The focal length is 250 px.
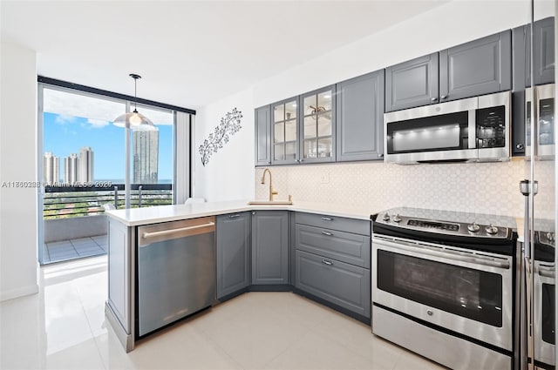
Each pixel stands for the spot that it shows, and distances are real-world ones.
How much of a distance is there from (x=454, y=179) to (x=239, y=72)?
279cm

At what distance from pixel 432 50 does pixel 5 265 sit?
461 cm

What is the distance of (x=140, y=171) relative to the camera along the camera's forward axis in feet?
15.0

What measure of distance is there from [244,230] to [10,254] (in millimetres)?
2531

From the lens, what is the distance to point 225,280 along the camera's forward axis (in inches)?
99.6

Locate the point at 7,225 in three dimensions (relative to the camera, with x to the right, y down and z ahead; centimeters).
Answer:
(-289, 43, 270)

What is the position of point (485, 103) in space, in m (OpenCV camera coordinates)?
(1.43, -0.57, 1.75)

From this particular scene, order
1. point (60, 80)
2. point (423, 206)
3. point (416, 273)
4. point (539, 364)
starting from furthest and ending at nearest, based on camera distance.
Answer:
point (60, 80) > point (423, 206) > point (416, 273) > point (539, 364)

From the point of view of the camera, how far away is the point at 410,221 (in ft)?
6.23

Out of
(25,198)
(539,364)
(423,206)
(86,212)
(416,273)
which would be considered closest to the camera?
(539,364)

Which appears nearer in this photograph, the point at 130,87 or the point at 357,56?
the point at 357,56

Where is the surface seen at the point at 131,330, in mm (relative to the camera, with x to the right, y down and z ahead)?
(-1090, 1074, 1872)

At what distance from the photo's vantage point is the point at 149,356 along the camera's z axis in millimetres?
1799

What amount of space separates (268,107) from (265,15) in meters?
1.27

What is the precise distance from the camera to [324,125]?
2779 millimetres

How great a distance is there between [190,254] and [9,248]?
2179 mm

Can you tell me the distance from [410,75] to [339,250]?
1639 millimetres

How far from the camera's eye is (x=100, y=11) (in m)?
2.14

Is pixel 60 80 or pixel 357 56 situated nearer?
pixel 357 56

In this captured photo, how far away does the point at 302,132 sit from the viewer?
2979 mm

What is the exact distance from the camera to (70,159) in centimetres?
391

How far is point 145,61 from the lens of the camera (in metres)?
3.03
